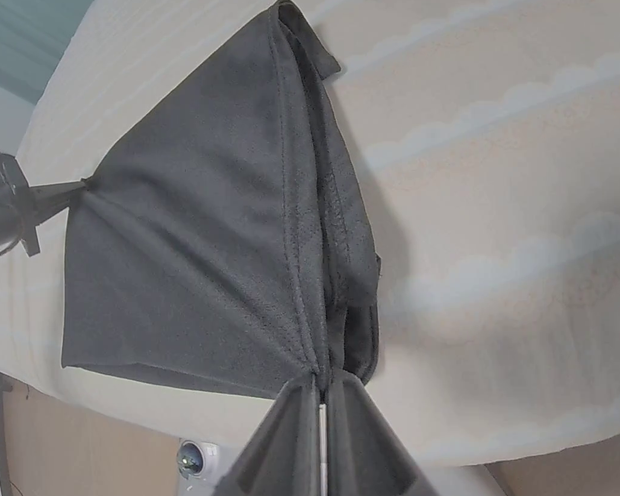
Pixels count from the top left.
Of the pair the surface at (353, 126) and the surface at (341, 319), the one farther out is the surface at (353, 126).
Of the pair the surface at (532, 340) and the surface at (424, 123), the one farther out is the surface at (424, 123).
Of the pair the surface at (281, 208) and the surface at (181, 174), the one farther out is the surface at (181, 174).
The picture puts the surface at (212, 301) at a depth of 6.9 inches.
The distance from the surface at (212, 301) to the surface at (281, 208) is 2.6 inches.
